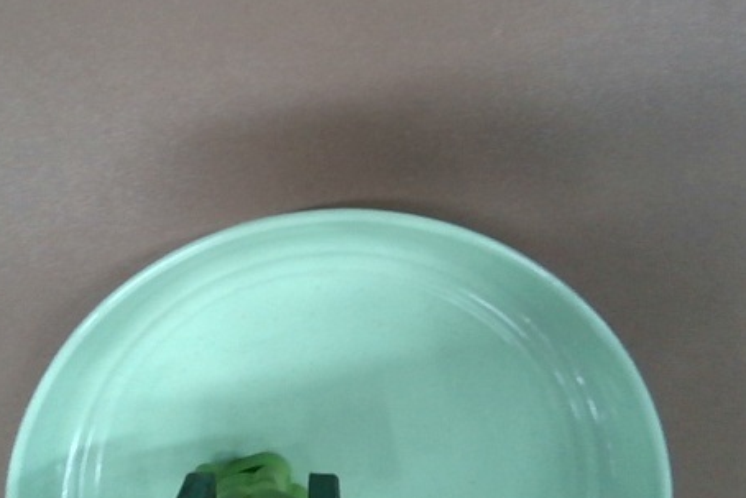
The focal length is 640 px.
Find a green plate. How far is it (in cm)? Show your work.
Location: (390, 350)
Edges: (50, 368), (665, 456)
Span in pixels = sqrt((665 - 50)^2 + (456 - 368)^2) = 621 px
True span ≈ 17.9 cm
Depth = focal length * true span / span in pixels = 640 * 17.9 / 621 = 18.4 cm
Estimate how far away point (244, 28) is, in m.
0.186
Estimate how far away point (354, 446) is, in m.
0.210
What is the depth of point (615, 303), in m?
0.204
